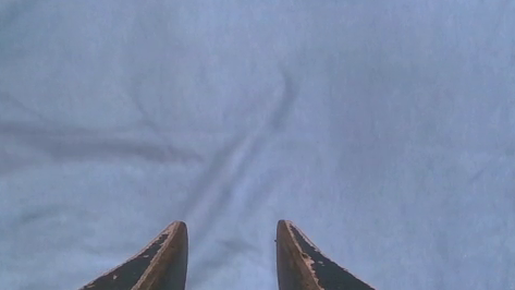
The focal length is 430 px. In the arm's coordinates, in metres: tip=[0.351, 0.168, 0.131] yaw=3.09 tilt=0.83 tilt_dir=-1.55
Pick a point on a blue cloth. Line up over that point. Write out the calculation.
Blue cloth: at (348, 81)
Spot straight below the gripper: (247, 197)
Error right in the image ~ 0.060 m
Error up in the image ~ 0.069 m
Image right, in the arm's axes = (cos(yaw), sin(yaw)) = (cos(3.09), sin(3.09)) = (-0.999, 0.052)
Image up, in the arm's axes = (-sin(yaw), cos(yaw)) = (-0.052, -0.999)
Move = error right * image right + error up * image up = 0.060 * (-0.999, 0.052) + 0.069 * (-0.052, -0.999) = (-0.064, -0.066) m
Goal = tip + move = (0.351, 0.168) + (-0.064, -0.066) = (0.287, 0.102) m
Length of the move = sqrt((-0.064)**2 + (-0.066)**2) = 0.092 m
Already lined up (within 0.02 m)? 0.092 >= 0.02, so no
